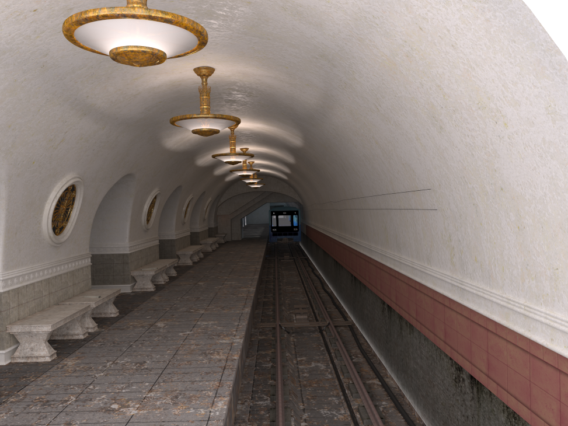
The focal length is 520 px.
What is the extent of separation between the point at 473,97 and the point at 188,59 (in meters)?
4.27

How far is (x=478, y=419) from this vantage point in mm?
5265

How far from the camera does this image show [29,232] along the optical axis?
7.57m

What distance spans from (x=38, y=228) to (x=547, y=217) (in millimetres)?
7045

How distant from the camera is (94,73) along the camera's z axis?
6302 mm

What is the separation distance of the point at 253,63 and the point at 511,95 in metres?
4.29

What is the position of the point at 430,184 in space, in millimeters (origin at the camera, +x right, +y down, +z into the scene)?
(1604, -316, 5688)

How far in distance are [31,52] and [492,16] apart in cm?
427

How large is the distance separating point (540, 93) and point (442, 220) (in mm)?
2844

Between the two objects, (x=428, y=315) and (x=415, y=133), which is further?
(x=428, y=315)

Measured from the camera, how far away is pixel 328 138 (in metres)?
9.52

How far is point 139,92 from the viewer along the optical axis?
305 inches

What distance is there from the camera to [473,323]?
5.07m

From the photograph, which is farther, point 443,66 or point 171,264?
point 171,264

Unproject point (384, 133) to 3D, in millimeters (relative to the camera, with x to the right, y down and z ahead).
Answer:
(1218, -967, 6303)

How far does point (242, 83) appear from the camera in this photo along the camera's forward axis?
8.12m

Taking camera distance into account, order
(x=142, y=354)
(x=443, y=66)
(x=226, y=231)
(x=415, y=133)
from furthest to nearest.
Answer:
(x=226, y=231) → (x=142, y=354) → (x=415, y=133) → (x=443, y=66)

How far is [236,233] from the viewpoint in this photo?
33927mm

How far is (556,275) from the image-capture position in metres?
3.50

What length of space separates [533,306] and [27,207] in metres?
6.56

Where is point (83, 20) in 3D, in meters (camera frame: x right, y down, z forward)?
(-1.29, -1.23, 3.32)

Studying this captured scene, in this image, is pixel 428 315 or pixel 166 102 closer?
pixel 428 315

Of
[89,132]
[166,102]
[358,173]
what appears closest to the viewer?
[89,132]
